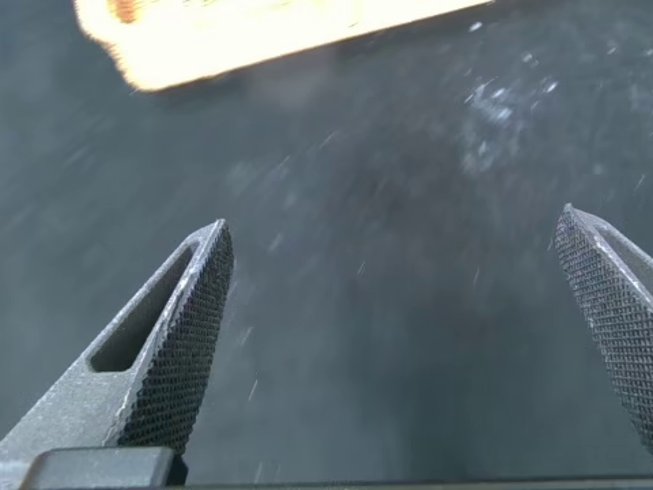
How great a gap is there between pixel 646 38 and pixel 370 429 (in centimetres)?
43.2

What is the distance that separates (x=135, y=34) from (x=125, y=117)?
0.270 ft

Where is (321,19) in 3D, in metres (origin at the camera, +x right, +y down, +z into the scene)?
(-0.003, -0.194, 0.378)

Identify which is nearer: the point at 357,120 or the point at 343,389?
the point at 343,389

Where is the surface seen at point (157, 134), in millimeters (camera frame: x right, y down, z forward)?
(-149, -98, 400)

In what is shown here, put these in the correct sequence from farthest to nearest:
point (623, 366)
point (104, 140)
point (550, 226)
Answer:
point (104, 140)
point (550, 226)
point (623, 366)

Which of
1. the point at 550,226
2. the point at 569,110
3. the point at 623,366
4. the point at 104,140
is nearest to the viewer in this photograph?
the point at 623,366

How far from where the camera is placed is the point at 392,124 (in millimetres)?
385

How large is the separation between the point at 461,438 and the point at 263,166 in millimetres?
270

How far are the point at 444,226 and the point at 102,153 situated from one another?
303 mm

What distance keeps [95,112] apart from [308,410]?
32.1 cm

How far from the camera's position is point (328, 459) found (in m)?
0.33

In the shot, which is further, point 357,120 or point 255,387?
point 357,120

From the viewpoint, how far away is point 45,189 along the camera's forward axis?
15.54 inches

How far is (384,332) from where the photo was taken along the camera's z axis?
343mm

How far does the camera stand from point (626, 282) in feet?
0.28

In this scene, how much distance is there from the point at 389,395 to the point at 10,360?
0.30 meters

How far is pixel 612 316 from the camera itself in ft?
0.30

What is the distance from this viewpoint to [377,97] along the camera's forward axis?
39.3cm

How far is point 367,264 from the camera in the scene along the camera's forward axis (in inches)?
14.05

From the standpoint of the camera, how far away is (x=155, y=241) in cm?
37.6

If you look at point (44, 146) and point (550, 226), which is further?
point (44, 146)

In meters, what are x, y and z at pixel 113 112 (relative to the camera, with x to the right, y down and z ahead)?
(-0.190, -0.119, 0.408)
